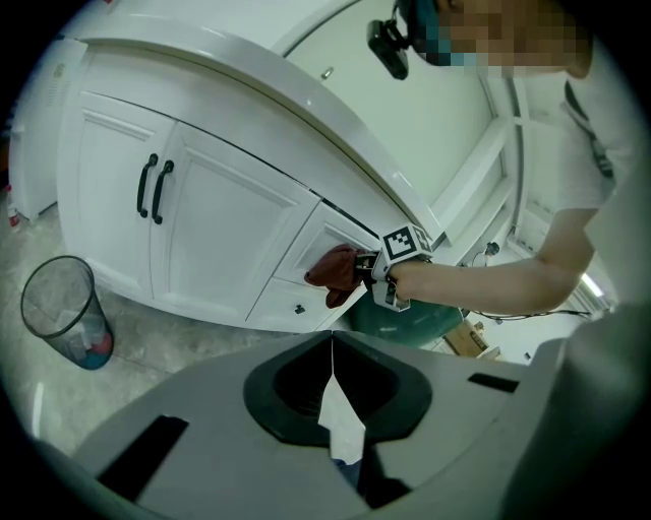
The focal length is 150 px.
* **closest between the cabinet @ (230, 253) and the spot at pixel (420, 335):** The cabinet @ (230, 253).
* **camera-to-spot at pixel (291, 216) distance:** 285 mm.
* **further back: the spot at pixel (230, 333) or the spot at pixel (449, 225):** The spot at pixel (449, 225).
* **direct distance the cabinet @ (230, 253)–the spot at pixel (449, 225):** 1952 mm.
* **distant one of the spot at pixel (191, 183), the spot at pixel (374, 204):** The spot at pixel (374, 204).
